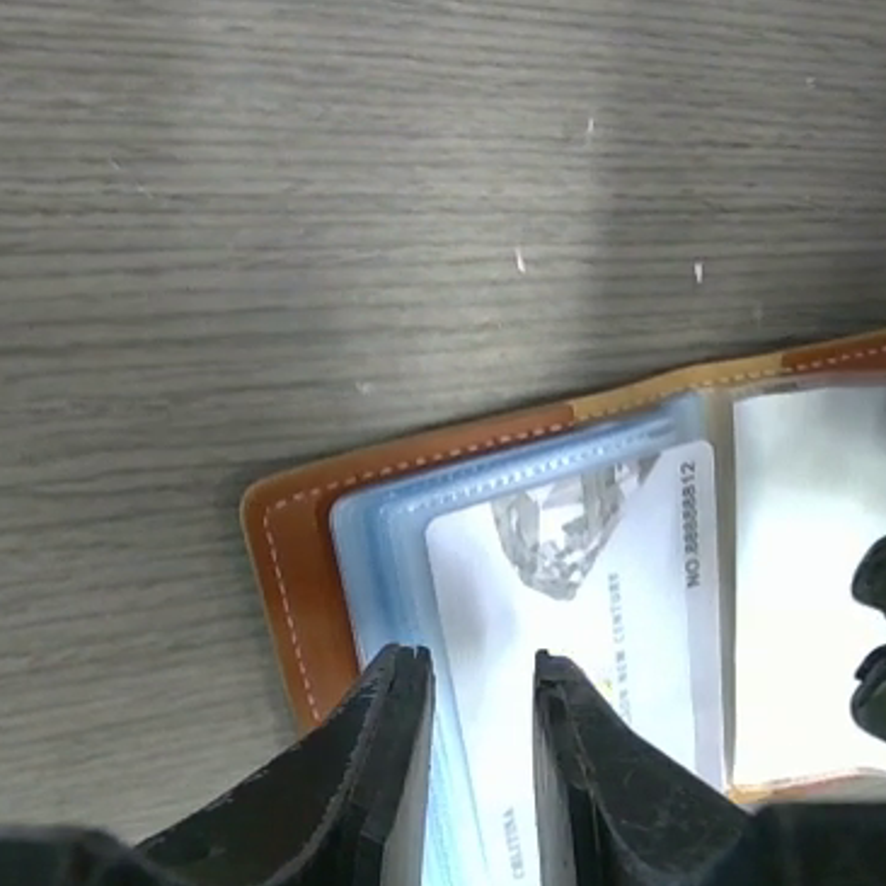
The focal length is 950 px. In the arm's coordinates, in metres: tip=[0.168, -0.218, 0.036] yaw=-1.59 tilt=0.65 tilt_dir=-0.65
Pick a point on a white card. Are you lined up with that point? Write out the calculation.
White card: pixel (589, 565)
Where the gripper would land if it went straight down: (442, 636)
Gap right in the image ≈ 0.029 m
Gap up in the image ≈ 0.009 m
Image right, in the arm's axes = (cos(yaw), sin(yaw)) = (cos(-1.59), sin(-1.59)) = (-0.019, -1.000)
Image up, in the arm's axes = (-sin(yaw), cos(yaw)) = (1.000, -0.019)
Move = gap right × image right + gap up × image up = 0.029 × (-0.019, -1.000) + 0.009 × (1.000, -0.019) = (0.008, -0.029) m
New position = tip + move = (0.168, -0.218) + (0.008, -0.029) = (0.176, -0.247) m
Length of the move = √(0.008² + (-0.029)²) = 0.030 m
Lined up (within 0.02 m)? 0.030 ≥ 0.02, so no
